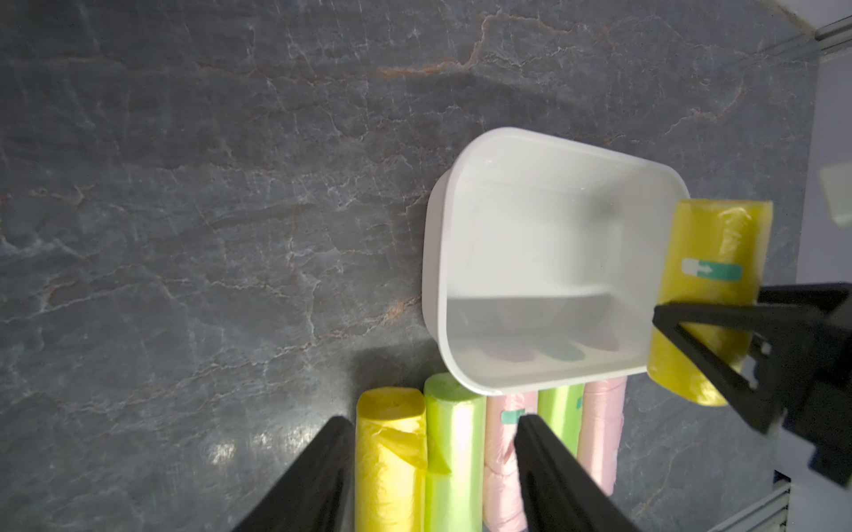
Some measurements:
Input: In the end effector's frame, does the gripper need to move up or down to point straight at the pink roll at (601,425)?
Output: Down.
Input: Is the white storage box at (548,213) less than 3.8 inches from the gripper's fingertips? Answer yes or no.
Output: No.
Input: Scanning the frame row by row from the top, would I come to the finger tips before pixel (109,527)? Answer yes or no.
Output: Yes.
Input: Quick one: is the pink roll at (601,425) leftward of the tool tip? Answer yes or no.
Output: No.
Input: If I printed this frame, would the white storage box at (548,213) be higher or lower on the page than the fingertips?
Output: Higher.
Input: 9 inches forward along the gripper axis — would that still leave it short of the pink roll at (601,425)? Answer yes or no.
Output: No.
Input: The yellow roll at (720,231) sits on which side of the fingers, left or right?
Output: right
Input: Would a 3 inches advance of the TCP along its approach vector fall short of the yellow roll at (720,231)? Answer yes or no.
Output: Yes.
